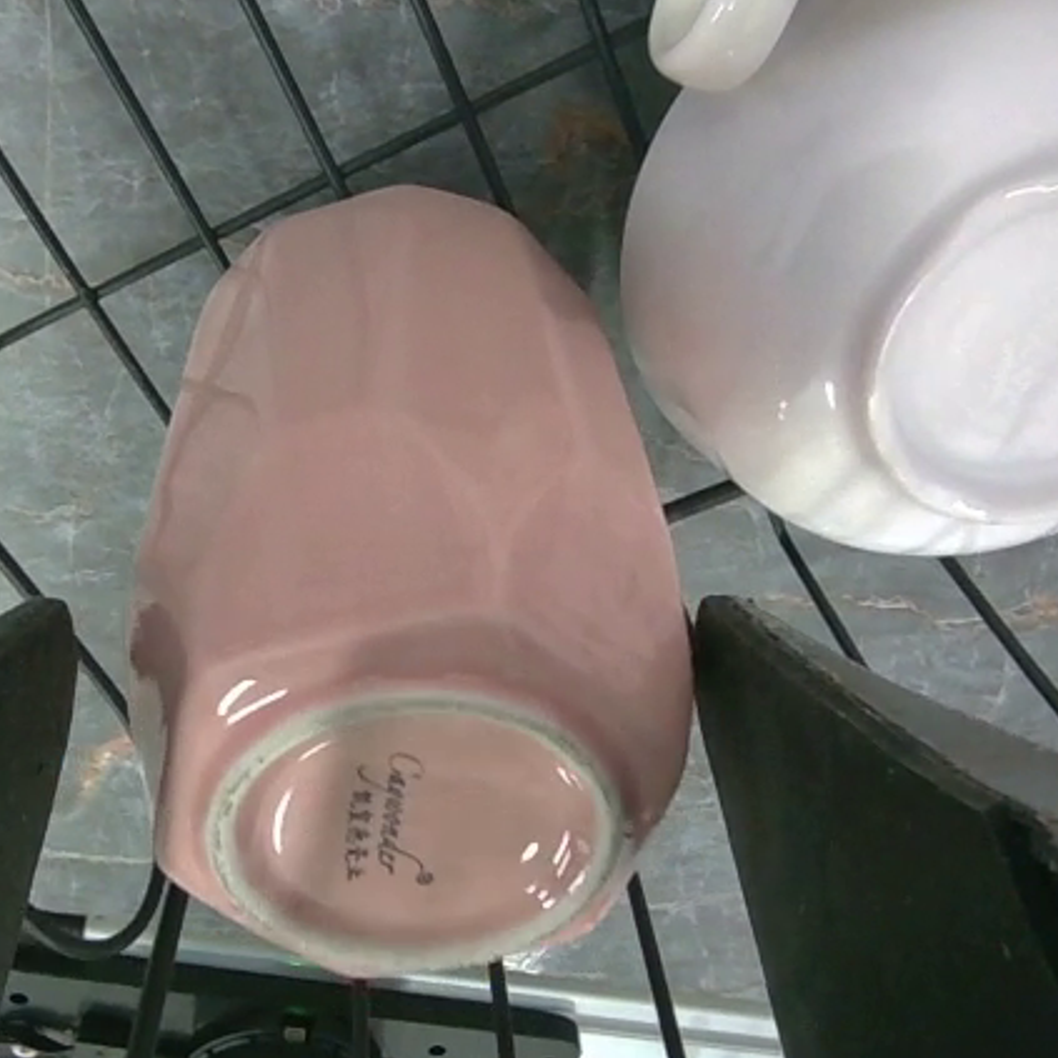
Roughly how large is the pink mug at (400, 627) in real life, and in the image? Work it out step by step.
True size ~ 11.1 cm
Opposite edges: (327, 208), (459, 964)
Apparent size = sqrt((459 - 327)**2 + (964 - 208)**2) = 767 px
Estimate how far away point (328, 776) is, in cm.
11.3
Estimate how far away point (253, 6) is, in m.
0.201
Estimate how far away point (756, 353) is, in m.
0.173
